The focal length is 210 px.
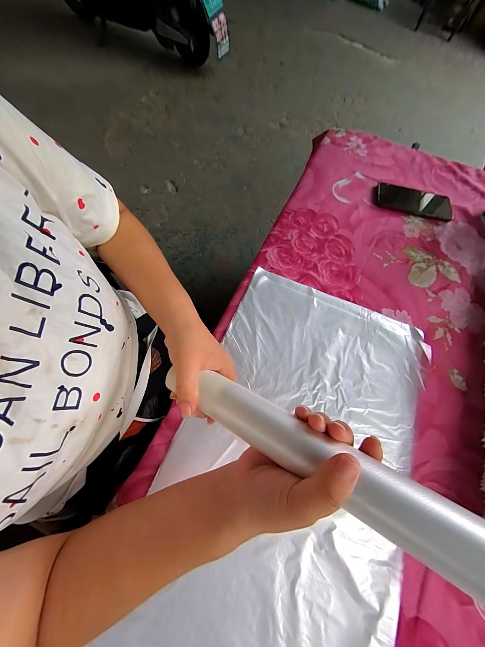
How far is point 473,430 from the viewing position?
0.985 feet

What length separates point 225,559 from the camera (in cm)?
23.9

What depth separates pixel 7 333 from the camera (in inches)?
5.59

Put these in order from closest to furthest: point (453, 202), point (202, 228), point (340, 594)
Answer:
point (340, 594) < point (453, 202) < point (202, 228)

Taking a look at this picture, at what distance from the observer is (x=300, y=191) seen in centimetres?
47.9

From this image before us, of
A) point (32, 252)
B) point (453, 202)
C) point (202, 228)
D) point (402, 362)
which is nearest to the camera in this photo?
point (32, 252)

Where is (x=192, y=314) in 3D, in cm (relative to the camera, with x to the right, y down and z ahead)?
(-5.6, -1.0, 23.0)

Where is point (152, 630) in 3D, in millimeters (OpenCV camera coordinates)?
(-94, 320, 215)

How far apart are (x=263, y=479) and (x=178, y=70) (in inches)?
88.71

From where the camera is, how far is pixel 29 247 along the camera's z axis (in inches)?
5.86

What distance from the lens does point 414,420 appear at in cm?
29.8

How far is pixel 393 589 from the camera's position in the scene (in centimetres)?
23.1

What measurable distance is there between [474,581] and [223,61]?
211.9 cm

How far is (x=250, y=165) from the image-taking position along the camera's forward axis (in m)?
1.346

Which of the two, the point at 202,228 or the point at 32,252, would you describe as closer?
the point at 32,252

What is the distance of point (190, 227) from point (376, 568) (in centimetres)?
131.2

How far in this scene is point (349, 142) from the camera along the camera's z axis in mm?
531

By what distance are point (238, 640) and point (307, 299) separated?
419 mm

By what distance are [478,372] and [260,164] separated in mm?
1528

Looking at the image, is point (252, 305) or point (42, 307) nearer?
point (42, 307)

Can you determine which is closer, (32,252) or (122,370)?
(32,252)

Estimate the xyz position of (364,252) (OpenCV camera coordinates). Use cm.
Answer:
(24.4, -14.1, 41.0)

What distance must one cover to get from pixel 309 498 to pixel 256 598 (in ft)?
0.707
